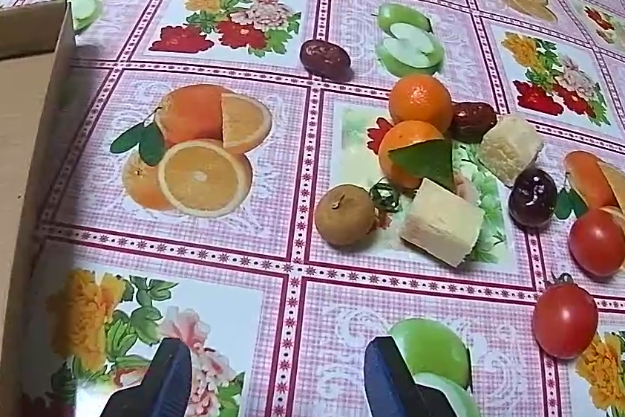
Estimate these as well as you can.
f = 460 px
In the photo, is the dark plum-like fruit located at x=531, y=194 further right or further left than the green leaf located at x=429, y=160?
right
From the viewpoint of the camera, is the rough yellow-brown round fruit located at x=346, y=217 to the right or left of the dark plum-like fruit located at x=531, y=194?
left
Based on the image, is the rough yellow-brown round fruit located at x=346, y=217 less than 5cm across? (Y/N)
Y
